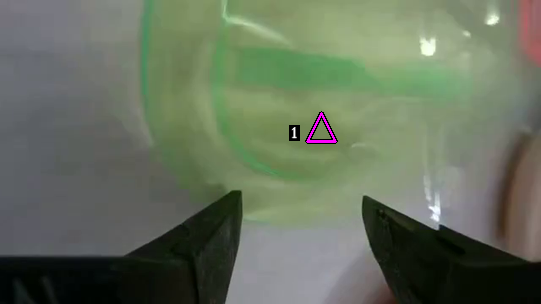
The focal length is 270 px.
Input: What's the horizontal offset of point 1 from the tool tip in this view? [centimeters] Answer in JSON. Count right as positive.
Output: {"right_cm": 1.6}
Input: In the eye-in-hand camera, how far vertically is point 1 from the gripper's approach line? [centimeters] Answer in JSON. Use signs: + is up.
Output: {"up_cm": 1.7}
